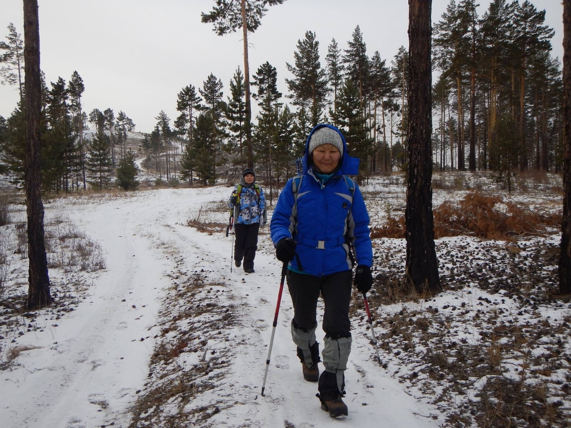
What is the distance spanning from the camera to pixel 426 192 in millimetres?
5277

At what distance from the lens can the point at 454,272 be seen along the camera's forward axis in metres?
6.20

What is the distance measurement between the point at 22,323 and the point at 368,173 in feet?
87.3

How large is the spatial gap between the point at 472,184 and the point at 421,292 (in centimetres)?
2057

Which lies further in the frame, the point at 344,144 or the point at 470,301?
the point at 470,301

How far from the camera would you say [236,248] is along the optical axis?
26.5ft

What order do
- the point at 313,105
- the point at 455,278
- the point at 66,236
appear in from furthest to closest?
1. the point at 313,105
2. the point at 66,236
3. the point at 455,278

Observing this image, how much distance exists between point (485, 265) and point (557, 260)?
1.15 m

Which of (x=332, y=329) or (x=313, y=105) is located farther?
(x=313, y=105)

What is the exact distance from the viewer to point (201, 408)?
309cm

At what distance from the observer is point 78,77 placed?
47.1 metres

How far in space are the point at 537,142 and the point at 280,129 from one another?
3050cm

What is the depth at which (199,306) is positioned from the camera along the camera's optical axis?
18.9 ft

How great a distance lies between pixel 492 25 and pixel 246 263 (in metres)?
28.6

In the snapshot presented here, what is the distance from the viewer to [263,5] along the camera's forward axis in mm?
18234

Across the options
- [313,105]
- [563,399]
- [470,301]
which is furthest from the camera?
[313,105]

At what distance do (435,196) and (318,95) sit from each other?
19.0 metres

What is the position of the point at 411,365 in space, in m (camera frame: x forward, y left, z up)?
(3.65, -1.37, -1.65)

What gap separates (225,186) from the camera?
3556cm

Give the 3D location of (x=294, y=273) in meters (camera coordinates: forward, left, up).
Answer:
(3.04, -0.08, -0.54)

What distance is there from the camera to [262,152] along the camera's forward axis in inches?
954

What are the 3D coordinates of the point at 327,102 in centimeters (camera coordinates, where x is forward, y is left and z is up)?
(3722, -459, 1236)

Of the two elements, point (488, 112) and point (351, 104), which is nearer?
point (351, 104)
